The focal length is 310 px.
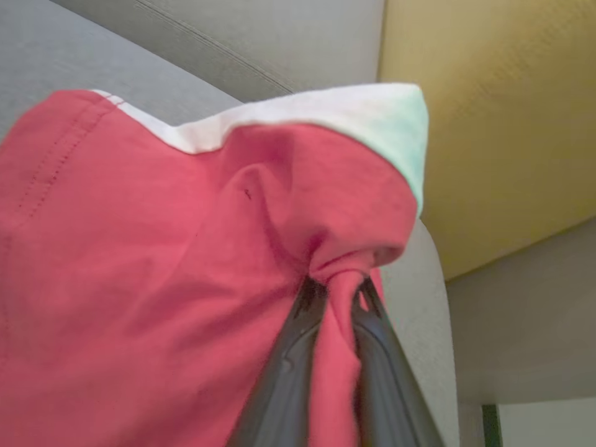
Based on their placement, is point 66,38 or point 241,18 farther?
point 241,18

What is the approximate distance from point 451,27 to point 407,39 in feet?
0.49

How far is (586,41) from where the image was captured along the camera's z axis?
265mm

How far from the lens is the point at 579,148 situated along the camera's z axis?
1.060ft

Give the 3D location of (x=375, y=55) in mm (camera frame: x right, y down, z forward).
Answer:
(153, -331, 613)

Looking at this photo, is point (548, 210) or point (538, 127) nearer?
point (538, 127)

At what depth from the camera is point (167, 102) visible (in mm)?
275

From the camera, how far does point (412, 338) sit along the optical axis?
26.5 cm

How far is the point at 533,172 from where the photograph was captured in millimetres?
360

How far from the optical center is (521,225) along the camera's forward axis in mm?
430

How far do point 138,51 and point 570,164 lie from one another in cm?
48.3

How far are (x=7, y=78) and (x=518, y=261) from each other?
2.195 ft

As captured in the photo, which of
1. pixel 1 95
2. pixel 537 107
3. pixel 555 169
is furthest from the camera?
pixel 555 169

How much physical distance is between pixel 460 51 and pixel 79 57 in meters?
0.41

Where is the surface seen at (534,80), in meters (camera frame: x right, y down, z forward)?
(0.244, -0.150, 0.298)

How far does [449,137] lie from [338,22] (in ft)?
1.14

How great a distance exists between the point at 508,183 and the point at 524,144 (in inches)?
2.38

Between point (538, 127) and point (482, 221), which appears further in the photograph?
point (482, 221)

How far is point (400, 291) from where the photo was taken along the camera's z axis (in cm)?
29.4

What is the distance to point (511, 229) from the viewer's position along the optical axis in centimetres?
44.0

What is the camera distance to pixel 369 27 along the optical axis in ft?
2.17

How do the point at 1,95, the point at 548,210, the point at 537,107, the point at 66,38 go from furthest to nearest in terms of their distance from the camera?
the point at 548,210 → the point at 537,107 → the point at 66,38 → the point at 1,95

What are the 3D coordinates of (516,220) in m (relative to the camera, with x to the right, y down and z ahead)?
(0.326, -0.007, 0.424)
